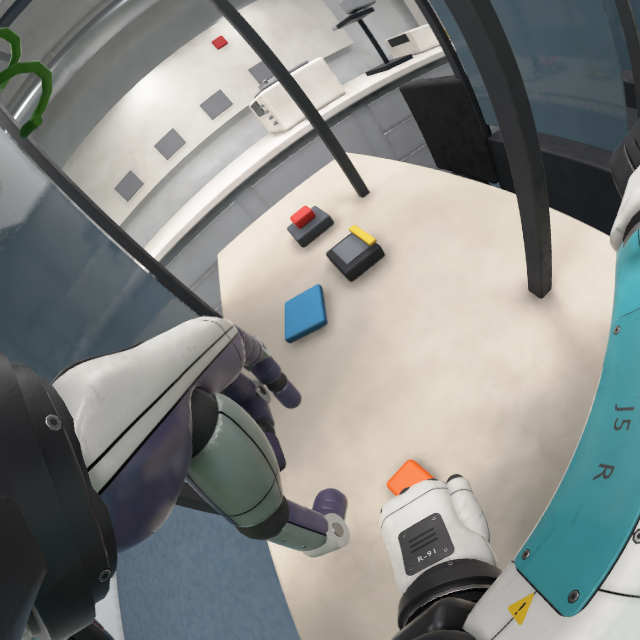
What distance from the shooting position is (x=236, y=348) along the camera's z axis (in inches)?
4.48

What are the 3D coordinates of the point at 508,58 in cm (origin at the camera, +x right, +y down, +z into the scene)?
(14.9, -20.7, 13.6)

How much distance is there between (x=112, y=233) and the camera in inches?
22.90

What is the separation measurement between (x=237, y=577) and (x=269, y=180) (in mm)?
2185

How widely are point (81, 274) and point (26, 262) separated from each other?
12.1 cm

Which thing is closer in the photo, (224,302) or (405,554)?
(405,554)

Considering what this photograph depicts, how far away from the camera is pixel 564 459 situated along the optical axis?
0.691 feet

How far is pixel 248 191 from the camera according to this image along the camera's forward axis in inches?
64.41

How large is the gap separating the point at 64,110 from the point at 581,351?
3.626 m

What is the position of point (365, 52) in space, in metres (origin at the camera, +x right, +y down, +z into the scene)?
(0.475, -2.792, 2.201)

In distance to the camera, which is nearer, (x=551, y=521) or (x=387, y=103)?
(x=551, y=521)

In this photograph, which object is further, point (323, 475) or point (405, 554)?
point (323, 475)

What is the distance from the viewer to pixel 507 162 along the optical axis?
0.758 metres

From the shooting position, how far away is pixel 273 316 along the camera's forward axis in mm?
655

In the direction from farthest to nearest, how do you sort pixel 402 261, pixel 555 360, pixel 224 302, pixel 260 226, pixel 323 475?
1. pixel 260 226
2. pixel 224 302
3. pixel 402 261
4. pixel 323 475
5. pixel 555 360

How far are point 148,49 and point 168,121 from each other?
835 mm

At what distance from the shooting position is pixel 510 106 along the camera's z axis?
0.166 metres

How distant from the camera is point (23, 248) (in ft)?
0.967

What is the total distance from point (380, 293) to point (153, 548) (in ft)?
7.333

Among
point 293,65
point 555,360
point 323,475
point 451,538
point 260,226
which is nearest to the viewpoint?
point 451,538

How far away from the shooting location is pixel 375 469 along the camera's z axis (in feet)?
1.090

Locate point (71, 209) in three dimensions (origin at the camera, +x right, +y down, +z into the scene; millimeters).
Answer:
(-551, -245, 467)

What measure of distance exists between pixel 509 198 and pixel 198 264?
5.707 ft
